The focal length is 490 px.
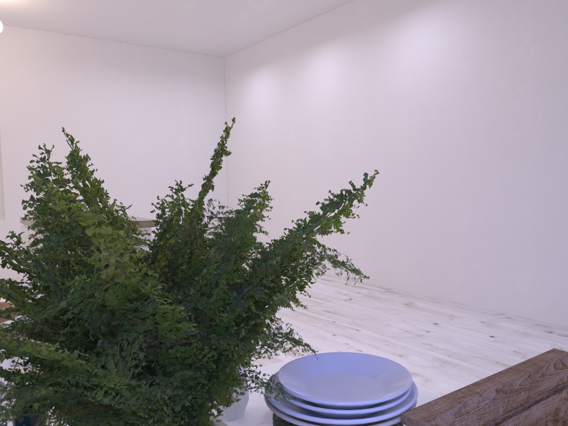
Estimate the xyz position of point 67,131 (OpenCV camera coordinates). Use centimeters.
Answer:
(-267, -100, 607)

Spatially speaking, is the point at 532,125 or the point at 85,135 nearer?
the point at 532,125

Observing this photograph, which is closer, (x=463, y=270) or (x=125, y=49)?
(x=463, y=270)

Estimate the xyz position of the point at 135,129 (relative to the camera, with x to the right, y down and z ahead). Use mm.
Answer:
(-1985, -1113, 6557)

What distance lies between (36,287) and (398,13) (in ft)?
15.5

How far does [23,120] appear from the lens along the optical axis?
19.0 feet

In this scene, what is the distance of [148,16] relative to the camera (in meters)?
5.46

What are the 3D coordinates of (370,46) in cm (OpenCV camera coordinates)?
(86, -166, 491)

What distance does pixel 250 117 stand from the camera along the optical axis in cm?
680

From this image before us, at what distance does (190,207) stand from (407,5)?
13.1 feet

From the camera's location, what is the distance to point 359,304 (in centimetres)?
428

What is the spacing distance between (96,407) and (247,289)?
6.9 inches

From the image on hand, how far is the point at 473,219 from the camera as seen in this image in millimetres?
4070

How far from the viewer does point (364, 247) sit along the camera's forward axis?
202 inches

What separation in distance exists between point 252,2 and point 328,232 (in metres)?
5.08

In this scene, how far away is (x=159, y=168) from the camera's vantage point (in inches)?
267

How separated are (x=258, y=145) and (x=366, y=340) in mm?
3911

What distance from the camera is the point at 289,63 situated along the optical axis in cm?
601

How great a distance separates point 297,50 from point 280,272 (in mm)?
5716

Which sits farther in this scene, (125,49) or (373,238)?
(125,49)

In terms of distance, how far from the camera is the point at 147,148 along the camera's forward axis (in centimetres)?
667

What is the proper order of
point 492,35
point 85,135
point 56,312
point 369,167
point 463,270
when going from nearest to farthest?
point 56,312 → point 492,35 → point 463,270 → point 369,167 → point 85,135

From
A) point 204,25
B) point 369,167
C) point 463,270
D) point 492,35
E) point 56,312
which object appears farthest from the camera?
point 204,25
